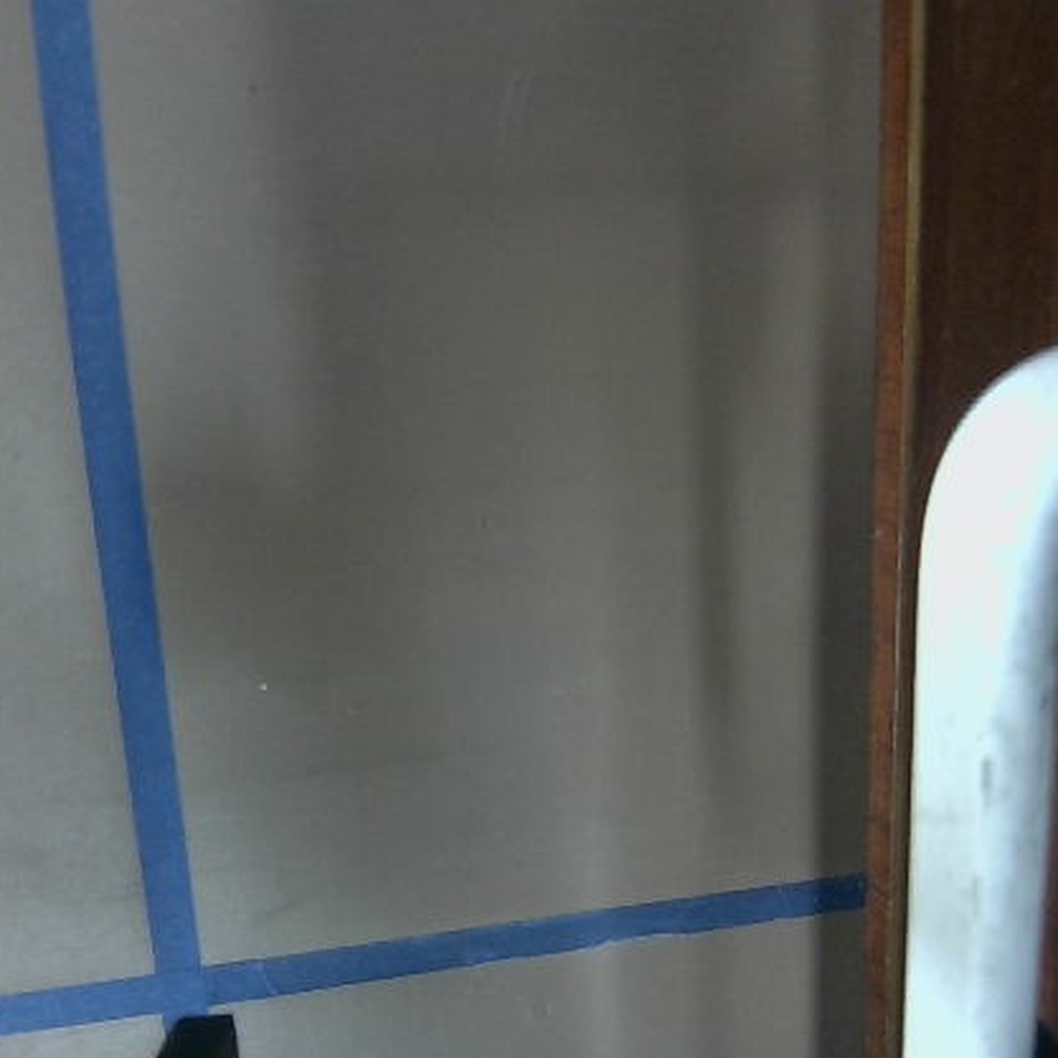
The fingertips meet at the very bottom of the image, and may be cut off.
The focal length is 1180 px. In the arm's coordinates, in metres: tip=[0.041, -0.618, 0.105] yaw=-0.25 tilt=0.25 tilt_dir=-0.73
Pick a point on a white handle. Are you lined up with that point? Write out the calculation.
White handle: at (1023, 468)
Spot straight below the gripper: (444, 762)
Error right in the image ~ 0.042 m
Error up in the image ~ 0.078 m
Image right, in the arm's axes = (cos(yaw), sin(yaw)) = (cos(-0.25), sin(-0.25)) = (0.969, -0.247)
Image up, in the arm's axes = (-sin(yaw), cos(yaw)) = (0.247, 0.969)
Move = error right * image right + error up * image up = 0.042 * (0.969, -0.247) + 0.078 * (0.247, 0.969) = (0.060, 0.065) m
New position = tip + move = (0.041, -0.618) + (0.060, 0.065) = (0.101, -0.553) m
Length of the move = sqrt(0.060**2 + 0.065**2) = 0.088 m
Lined up (within 0.02 m)? 0.088 >= 0.02, so no
